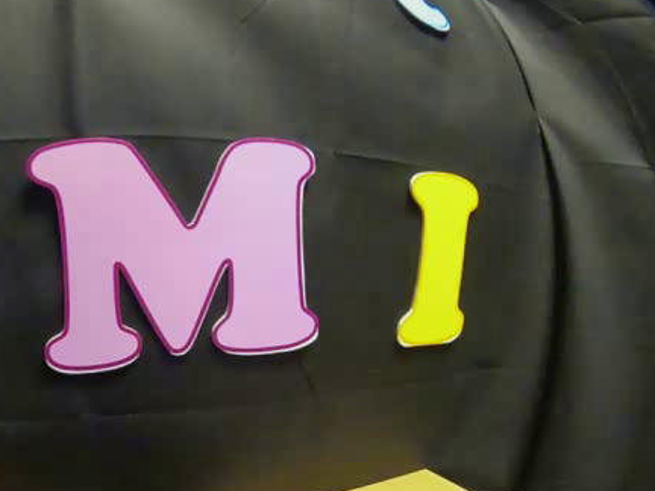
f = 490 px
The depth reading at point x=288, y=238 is 0.664 metres.
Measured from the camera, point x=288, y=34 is 0.711 metres away.
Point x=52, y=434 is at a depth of 0.480 metres.
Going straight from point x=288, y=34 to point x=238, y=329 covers 0.516 metres.
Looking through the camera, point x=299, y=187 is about 0.682 metres away.
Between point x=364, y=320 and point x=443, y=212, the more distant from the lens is point x=443, y=212.
